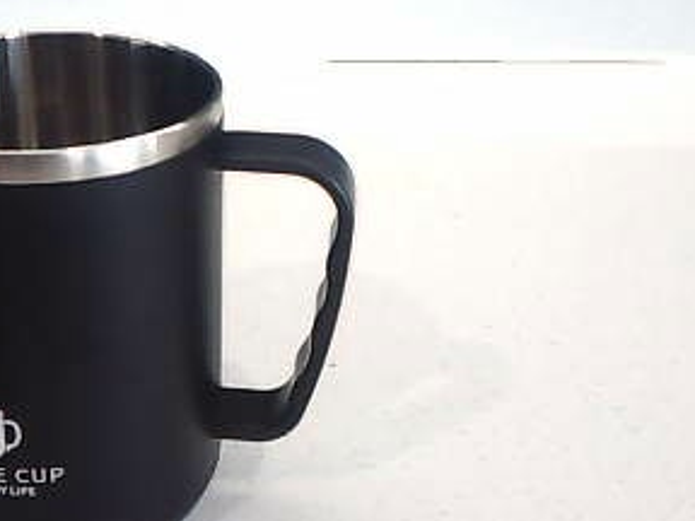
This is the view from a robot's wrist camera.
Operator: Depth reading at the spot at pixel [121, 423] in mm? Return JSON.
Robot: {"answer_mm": 244}
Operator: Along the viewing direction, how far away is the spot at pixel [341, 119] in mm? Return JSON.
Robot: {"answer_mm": 538}
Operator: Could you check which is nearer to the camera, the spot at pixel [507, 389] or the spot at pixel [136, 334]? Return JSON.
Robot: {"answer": "spot at pixel [136, 334]"}
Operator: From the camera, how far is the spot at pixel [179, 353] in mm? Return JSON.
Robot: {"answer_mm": 249}
